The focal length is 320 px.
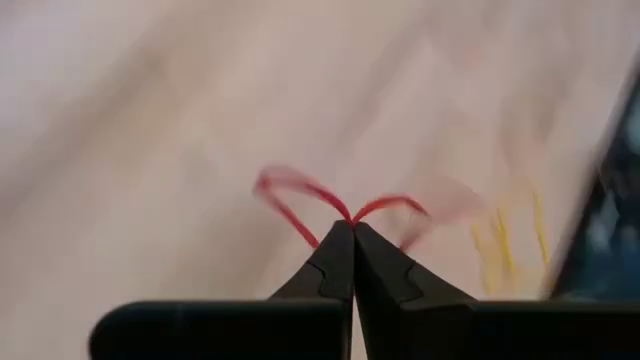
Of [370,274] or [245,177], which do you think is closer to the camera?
[370,274]

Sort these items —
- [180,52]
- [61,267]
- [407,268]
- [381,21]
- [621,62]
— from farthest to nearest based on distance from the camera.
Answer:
1. [621,62]
2. [381,21]
3. [180,52]
4. [61,267]
5. [407,268]

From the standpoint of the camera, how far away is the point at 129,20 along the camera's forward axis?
0.630ft

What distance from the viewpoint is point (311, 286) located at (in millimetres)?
64

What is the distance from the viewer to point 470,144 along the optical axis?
0.24 meters

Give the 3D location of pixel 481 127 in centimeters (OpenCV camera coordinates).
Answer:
(12.3, -4.3, 25.0)

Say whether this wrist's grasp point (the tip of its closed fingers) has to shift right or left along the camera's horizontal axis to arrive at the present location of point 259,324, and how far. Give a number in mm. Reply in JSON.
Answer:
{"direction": "left", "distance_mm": 17}

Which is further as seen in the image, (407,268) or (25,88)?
(25,88)

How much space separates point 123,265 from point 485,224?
23.8cm

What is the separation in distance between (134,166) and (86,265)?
5.8 cm

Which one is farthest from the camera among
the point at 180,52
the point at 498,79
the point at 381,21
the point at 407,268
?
the point at 498,79

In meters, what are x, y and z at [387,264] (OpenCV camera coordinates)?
(0.015, 0.019, 0.073)

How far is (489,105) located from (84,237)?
28.7 centimetres

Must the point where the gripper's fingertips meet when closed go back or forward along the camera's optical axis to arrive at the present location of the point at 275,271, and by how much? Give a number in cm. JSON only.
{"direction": "forward", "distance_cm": 8.5}

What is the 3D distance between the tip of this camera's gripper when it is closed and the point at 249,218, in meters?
0.10

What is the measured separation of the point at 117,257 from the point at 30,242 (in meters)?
0.04

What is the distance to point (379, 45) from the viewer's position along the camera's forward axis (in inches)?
9.27

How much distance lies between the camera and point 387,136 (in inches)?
8.93

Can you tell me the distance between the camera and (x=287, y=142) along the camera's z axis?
8.17 inches

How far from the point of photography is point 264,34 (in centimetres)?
21.3

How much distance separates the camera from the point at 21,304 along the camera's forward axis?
0.16 m

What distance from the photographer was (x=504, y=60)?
0.869 feet

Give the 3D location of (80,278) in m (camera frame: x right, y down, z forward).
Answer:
(-0.127, 0.050, 0.168)

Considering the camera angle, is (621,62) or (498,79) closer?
(498,79)

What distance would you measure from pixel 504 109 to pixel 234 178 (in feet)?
0.71

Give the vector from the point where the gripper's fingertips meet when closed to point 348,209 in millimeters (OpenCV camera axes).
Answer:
(7, -2, 103)

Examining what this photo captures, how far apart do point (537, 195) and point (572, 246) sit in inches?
2.01
